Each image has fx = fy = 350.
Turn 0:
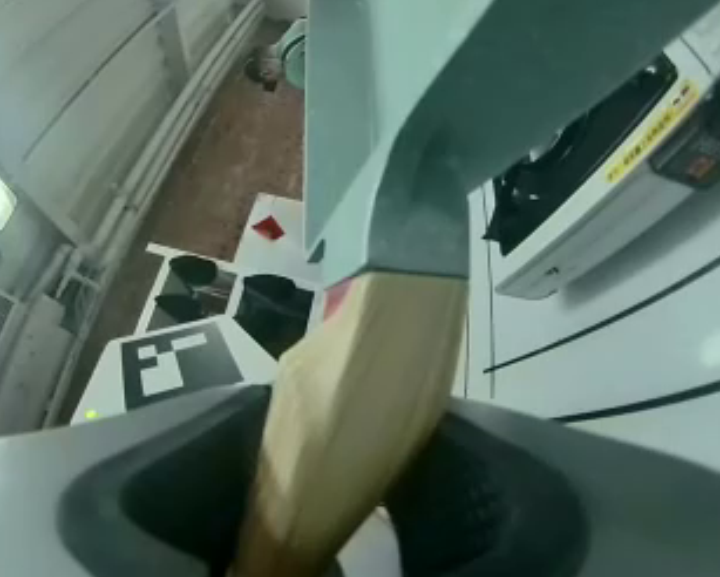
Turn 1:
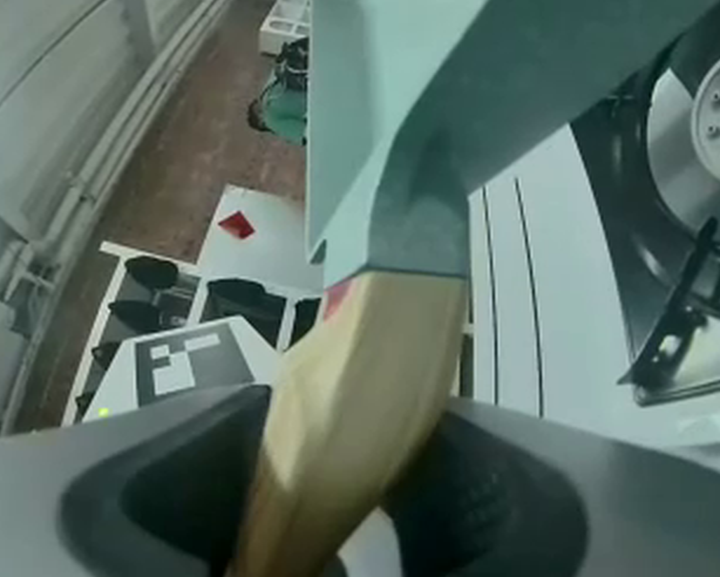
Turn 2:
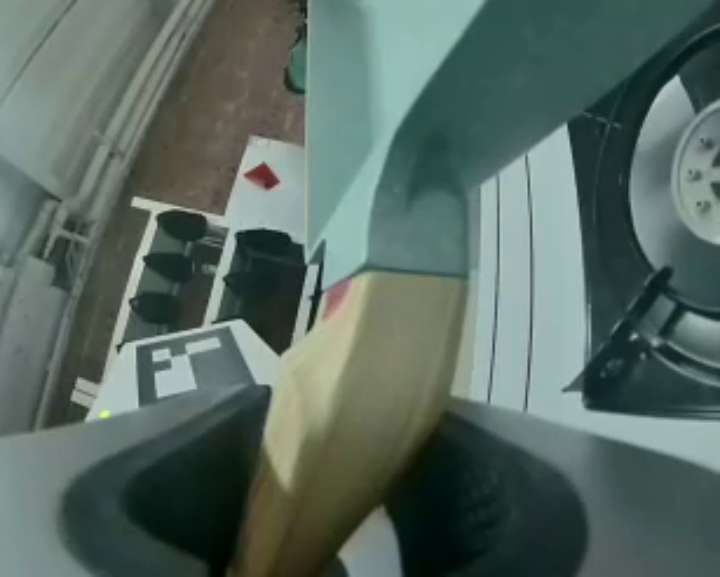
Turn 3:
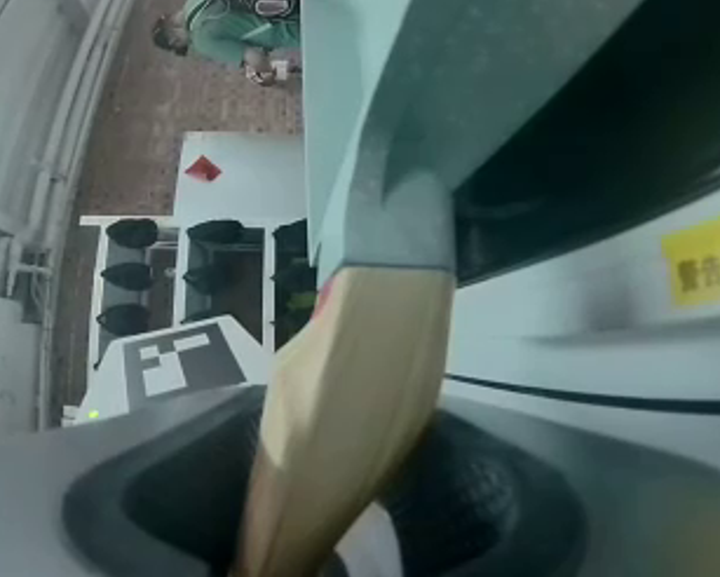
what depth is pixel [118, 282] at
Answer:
1.47 m.
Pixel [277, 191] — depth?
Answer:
1.74 m.
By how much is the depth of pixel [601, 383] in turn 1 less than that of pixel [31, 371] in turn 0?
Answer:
1.34 m.
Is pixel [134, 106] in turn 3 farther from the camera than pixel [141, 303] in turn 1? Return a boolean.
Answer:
True
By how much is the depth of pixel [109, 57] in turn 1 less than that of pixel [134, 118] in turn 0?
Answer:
0.43 m.
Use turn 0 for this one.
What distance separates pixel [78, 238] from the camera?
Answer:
1.92 m.
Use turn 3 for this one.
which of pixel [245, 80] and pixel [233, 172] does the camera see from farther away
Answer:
Pixel [245, 80].
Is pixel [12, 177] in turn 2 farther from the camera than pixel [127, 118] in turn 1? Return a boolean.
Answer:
False
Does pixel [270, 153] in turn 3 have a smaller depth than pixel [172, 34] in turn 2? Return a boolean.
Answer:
True
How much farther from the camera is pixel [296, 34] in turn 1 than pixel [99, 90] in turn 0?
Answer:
0.91 m.
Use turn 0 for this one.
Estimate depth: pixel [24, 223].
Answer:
1.57 m.
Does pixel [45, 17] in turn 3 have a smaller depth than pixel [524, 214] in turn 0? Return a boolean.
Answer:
False
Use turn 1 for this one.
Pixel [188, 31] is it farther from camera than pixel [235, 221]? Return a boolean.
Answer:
True
